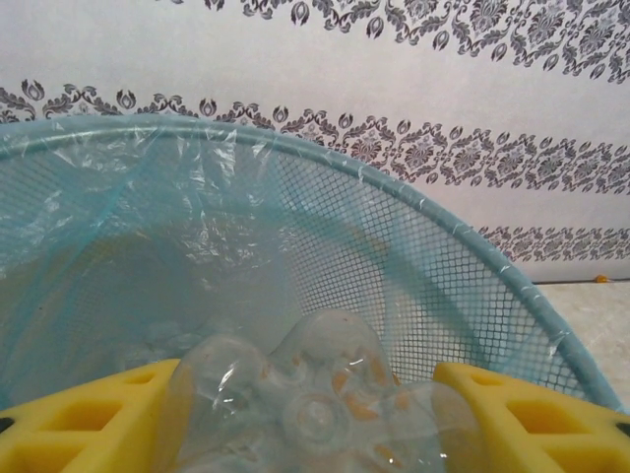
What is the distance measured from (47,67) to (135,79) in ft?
0.181

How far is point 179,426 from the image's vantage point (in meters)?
0.085

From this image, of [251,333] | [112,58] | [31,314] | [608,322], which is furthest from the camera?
[608,322]

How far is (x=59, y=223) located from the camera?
0.580ft

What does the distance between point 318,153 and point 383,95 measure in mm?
173

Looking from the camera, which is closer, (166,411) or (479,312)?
(166,411)

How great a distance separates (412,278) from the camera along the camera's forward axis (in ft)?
0.631

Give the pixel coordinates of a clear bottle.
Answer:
[320,378]

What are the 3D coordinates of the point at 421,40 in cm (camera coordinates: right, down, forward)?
(9.1, -15.9, 30.9)

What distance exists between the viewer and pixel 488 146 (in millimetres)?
407

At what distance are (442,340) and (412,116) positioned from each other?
24.0 cm

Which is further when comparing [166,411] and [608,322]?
[608,322]

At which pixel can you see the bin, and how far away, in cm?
(448,267), 18.0 cm

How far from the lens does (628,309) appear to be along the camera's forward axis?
61.5 centimetres

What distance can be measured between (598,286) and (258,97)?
2.133 feet

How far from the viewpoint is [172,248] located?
20.9cm

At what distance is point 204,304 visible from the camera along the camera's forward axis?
0.224 metres

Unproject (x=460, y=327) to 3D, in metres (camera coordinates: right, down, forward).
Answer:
(0.070, 0.040, 0.177)

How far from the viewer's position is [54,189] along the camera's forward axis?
17.0cm
